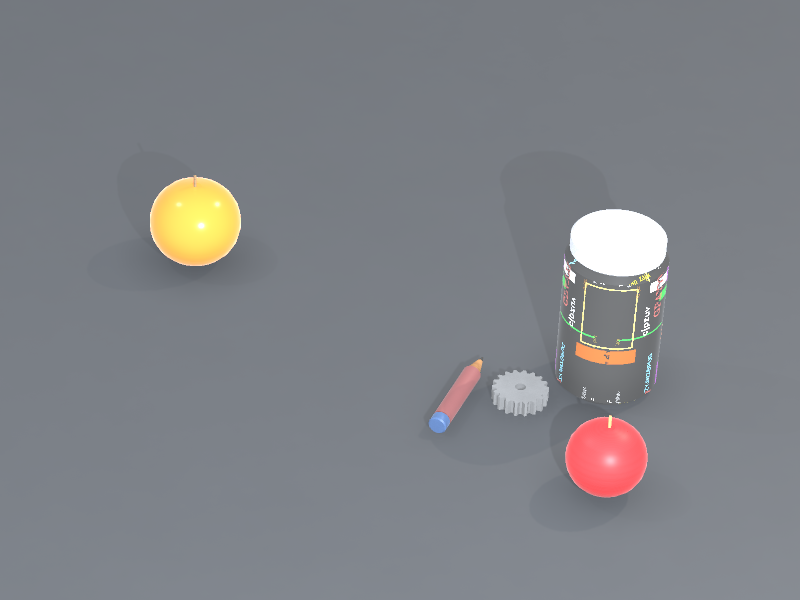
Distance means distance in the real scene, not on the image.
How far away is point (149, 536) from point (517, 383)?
13.14 inches

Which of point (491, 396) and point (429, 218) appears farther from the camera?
point (429, 218)

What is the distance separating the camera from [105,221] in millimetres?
2425

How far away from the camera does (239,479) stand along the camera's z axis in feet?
7.035

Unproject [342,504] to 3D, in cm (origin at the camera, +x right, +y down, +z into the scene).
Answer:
(-4.3, 15.3, 212.5)

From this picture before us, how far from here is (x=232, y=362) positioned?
2.266 meters

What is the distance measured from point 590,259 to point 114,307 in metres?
0.412

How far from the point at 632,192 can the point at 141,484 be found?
586 mm

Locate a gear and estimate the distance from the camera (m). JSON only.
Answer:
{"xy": [520, 393], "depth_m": 2.226}

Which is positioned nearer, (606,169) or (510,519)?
(510,519)

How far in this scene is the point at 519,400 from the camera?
221.9 centimetres

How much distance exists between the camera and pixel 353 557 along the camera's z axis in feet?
6.808

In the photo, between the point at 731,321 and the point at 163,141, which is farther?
the point at 163,141

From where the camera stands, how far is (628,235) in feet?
7.172

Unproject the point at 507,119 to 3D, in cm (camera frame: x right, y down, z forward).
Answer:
(9.8, -16.5, 258.7)

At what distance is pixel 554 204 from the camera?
2473 mm

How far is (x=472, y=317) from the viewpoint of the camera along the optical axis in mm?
2329

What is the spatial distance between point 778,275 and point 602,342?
10.35 inches
